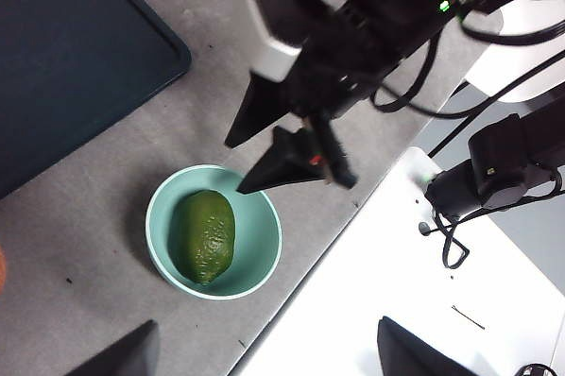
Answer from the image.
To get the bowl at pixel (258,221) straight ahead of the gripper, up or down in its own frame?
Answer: down
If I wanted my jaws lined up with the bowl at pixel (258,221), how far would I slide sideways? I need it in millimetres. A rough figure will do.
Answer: 12 to the left
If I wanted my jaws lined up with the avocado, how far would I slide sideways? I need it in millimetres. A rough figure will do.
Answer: 54 to the left
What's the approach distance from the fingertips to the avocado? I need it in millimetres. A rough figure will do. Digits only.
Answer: 235
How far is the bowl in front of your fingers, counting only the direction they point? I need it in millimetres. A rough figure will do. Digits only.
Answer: 280
